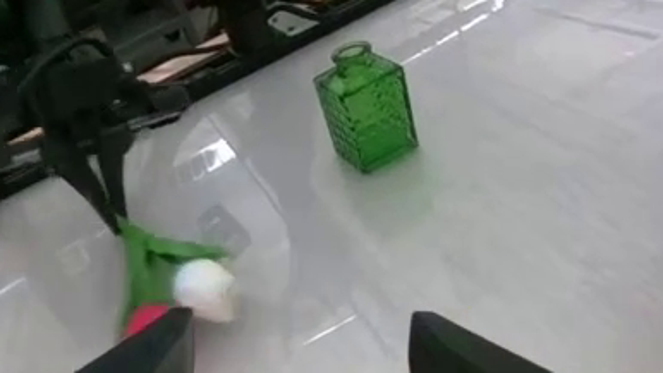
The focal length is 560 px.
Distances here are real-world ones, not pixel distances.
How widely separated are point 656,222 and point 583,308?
75 millimetres

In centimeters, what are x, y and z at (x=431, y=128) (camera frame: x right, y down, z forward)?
(7.9, -4.7, 47.4)

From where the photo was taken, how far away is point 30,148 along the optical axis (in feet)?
1.318

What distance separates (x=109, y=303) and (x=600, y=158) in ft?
1.179

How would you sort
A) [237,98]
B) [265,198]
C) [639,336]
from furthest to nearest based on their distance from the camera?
[237,98]
[265,198]
[639,336]

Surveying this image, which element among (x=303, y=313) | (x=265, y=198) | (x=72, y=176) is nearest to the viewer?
(x=303, y=313)

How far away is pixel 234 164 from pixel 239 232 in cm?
10.4

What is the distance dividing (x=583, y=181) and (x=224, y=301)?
0.241m

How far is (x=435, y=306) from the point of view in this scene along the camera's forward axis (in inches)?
12.82

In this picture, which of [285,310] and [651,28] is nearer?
[285,310]

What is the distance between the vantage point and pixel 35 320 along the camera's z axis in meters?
0.406

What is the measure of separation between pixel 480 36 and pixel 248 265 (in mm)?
337

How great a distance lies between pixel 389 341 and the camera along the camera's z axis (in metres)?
0.314

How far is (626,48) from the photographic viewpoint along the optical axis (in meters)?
0.490

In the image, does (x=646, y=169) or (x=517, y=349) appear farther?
(x=646, y=169)

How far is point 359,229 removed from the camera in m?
0.396

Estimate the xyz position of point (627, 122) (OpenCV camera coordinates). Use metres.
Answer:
(0.200, -0.042, 0.414)

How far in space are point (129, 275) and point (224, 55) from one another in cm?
37.8

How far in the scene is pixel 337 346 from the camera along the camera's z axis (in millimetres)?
319

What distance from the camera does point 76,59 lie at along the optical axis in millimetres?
371

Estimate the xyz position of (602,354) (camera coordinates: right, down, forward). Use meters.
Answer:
(0.128, 0.081, 0.279)

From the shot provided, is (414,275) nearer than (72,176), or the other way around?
(414,275)

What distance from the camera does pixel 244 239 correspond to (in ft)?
1.379
